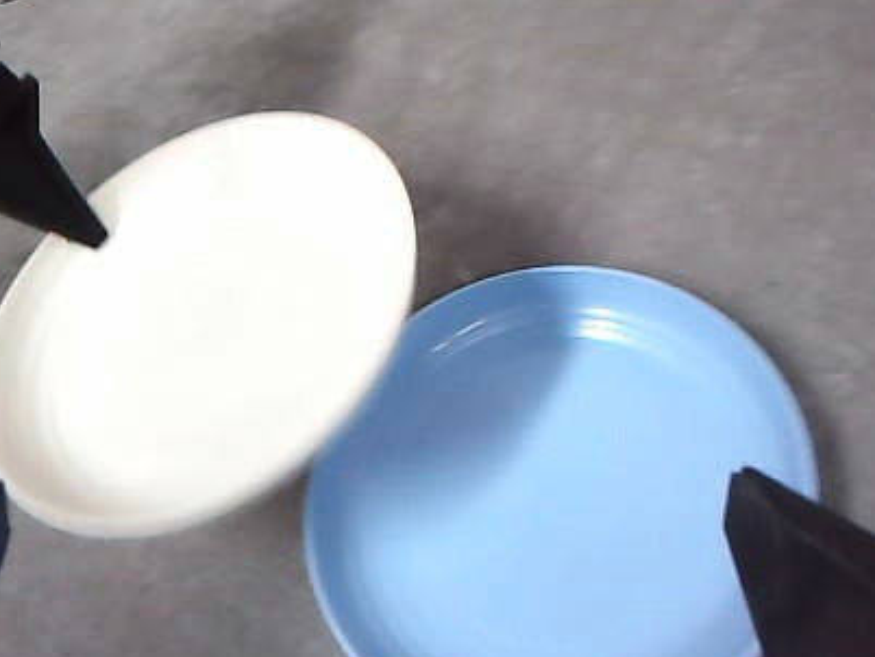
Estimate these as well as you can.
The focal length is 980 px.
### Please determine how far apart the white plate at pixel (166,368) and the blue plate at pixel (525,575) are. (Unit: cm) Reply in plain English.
~16.6cm

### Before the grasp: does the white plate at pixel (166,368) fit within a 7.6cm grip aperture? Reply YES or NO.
NO

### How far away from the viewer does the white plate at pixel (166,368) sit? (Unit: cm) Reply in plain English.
Approximately 39.6cm.

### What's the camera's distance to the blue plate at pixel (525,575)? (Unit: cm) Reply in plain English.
Depth: 39.0cm.

